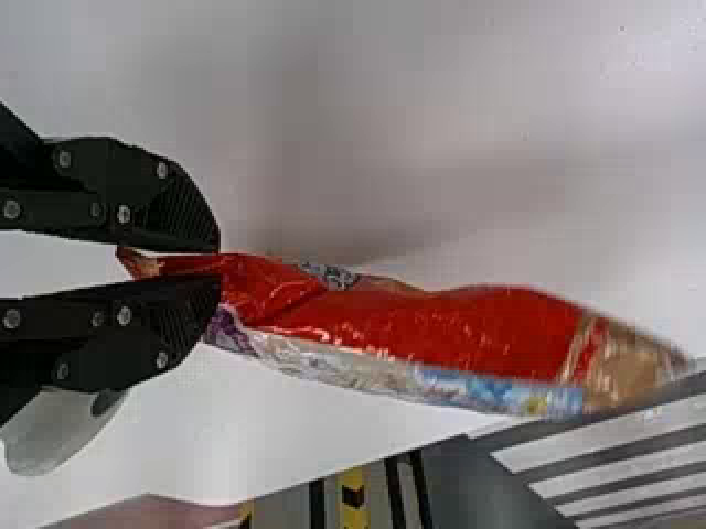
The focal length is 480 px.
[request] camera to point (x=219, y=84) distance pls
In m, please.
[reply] 0.293 metres.
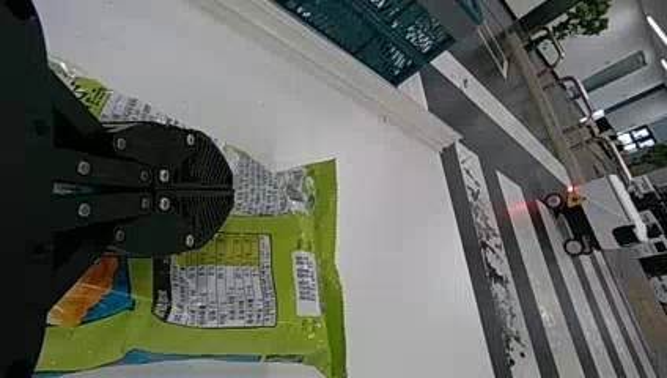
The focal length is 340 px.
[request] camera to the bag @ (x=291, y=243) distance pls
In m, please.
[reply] 0.218 metres.
